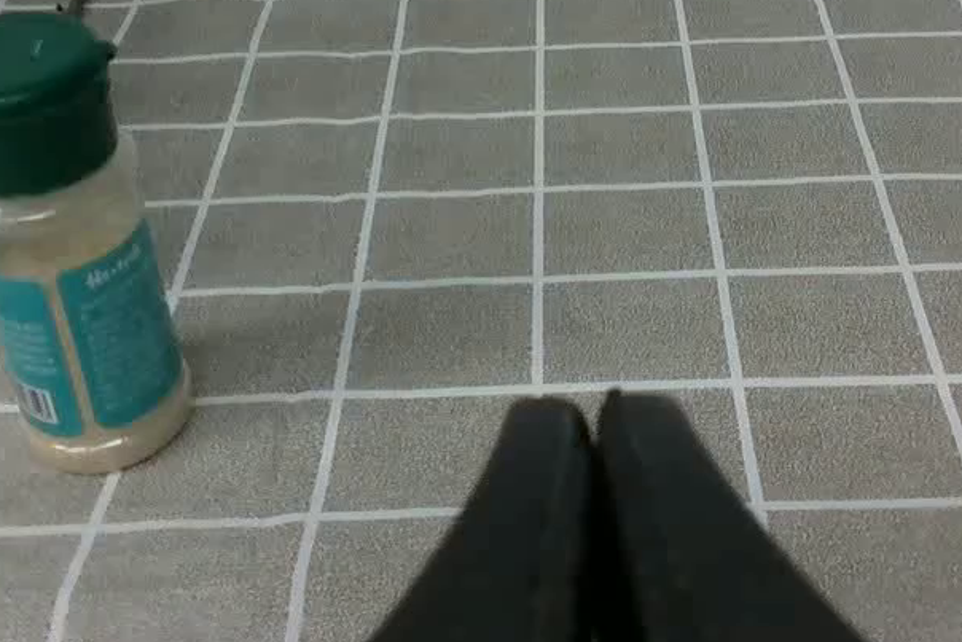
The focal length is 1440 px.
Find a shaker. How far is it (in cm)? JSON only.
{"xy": [59, 247], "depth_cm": 29.9}
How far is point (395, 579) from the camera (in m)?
0.305
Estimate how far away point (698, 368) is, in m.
0.354
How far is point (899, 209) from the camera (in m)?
0.406
